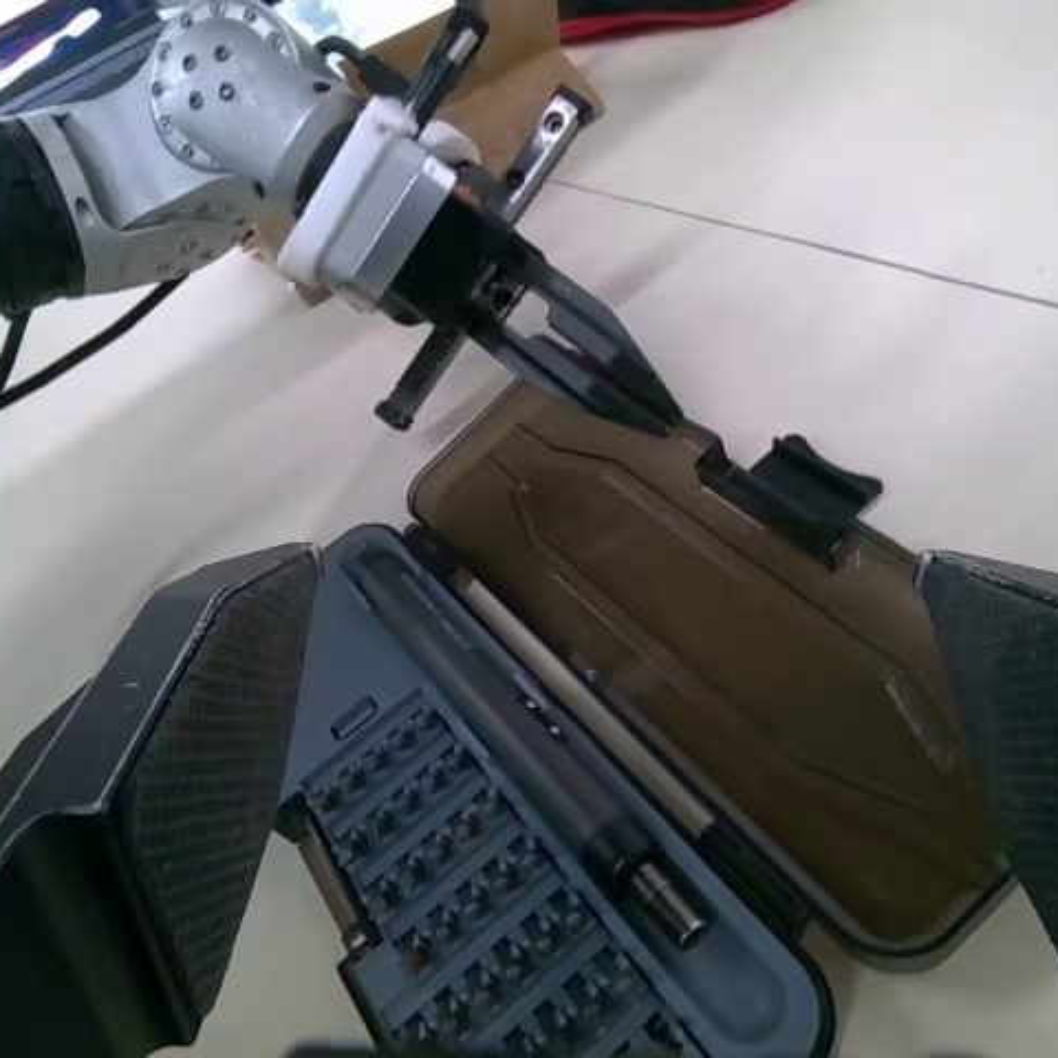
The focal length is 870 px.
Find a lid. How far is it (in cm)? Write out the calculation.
Location: (774, 662)
Edge pixels: (651, 742), (865, 532)
Apparent size = sqrt((865 - 651)^2 + (742 - 532)^2) = 300 px
Real size: about 8.1 cm
Depth = focal length * real size / apparent size = 870 * 8.1 / 300 = 23.5 cm
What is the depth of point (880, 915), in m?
0.183
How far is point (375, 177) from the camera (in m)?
0.231
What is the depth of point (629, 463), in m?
0.281
